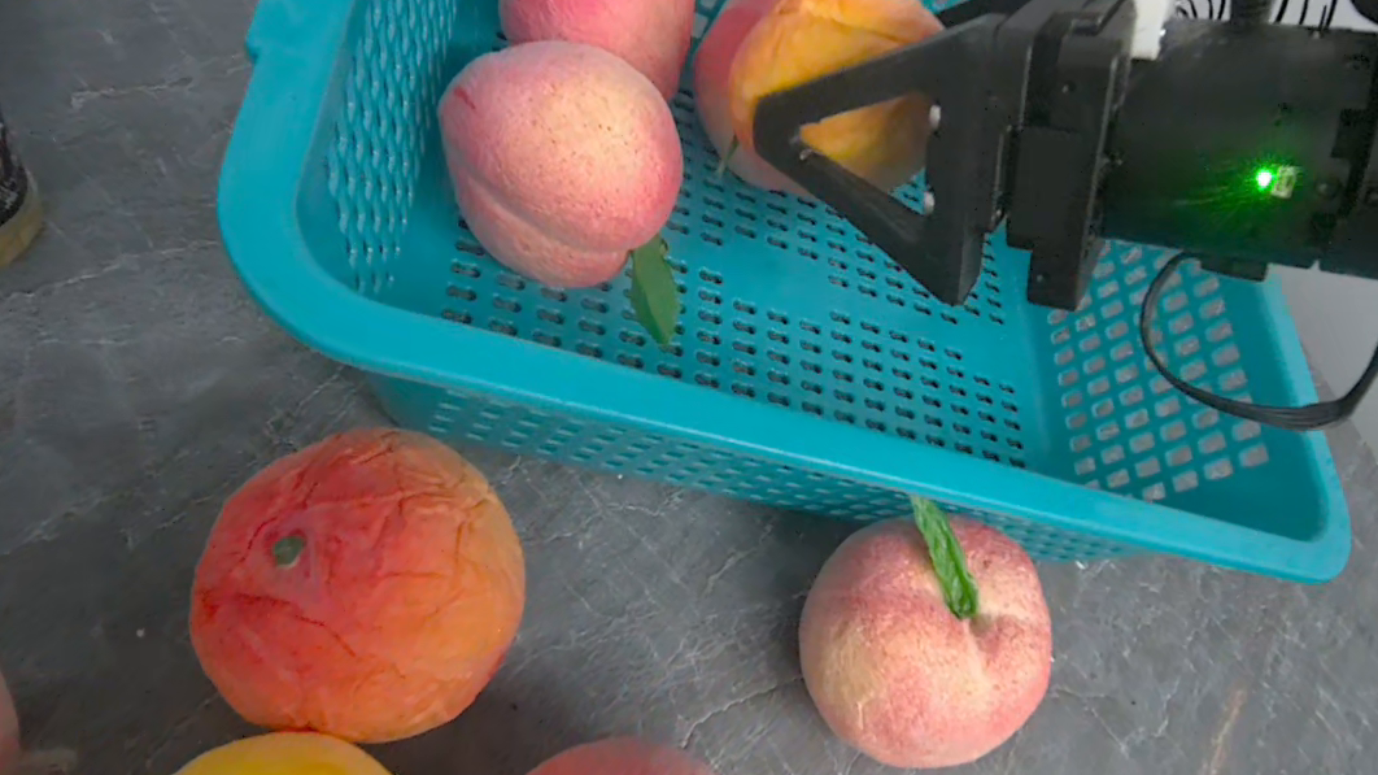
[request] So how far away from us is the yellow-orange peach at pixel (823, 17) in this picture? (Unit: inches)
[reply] 10.0 in.
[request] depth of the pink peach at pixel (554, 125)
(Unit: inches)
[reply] 10.1 in.
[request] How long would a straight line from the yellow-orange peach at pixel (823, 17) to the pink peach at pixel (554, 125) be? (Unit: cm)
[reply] 8.4 cm.
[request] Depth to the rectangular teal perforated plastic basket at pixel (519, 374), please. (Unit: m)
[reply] 0.182 m.
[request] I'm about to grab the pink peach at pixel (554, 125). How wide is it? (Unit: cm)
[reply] 7.0 cm.
